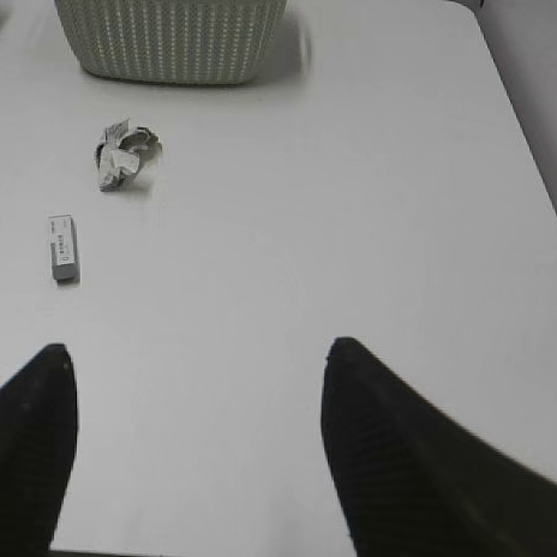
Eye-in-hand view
<question>Sorting detections by x descending, would the eraser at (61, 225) come after or before an object sitting exactly at the image centre?</question>
<answer>After.</answer>
<question>Would cropping away the left half of this picture keep the eraser in view?</question>
<answer>No.</answer>
